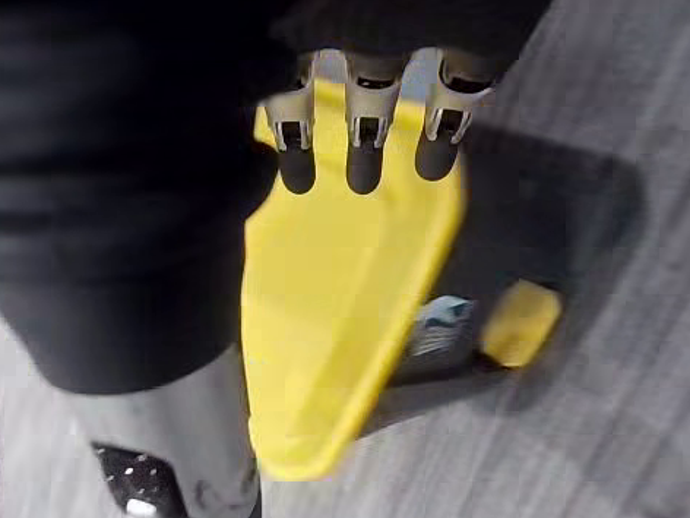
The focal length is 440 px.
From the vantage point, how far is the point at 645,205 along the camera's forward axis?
55.8 centimetres

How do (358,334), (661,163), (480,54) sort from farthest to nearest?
(661,163) > (358,334) > (480,54)

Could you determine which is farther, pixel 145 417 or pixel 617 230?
pixel 617 230

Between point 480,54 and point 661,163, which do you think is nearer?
point 480,54

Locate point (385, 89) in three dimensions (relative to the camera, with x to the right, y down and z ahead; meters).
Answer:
(0.011, -0.048, 0.129)

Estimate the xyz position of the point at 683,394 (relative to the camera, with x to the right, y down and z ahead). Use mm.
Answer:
(378, 152, 510)

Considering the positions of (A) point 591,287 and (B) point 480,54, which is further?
(A) point 591,287

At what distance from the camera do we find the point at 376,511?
2.512 feet

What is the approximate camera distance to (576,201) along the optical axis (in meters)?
0.609

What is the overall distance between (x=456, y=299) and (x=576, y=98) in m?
0.376

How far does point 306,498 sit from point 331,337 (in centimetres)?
71.1

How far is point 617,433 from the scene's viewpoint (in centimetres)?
54.5

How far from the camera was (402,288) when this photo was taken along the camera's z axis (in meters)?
0.308

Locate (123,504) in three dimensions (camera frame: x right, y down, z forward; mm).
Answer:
(-35, 39, 66)

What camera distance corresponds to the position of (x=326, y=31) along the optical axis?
62 mm

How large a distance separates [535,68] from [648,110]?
6.60 inches

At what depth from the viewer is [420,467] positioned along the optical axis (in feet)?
2.357

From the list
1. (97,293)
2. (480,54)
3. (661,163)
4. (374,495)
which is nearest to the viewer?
(97,293)

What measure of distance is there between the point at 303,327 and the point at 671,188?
18.74 inches

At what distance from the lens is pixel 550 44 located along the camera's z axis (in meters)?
0.661

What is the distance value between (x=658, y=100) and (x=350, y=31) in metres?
0.640

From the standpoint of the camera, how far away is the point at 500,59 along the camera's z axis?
88mm

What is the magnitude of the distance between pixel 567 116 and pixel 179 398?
2.263ft
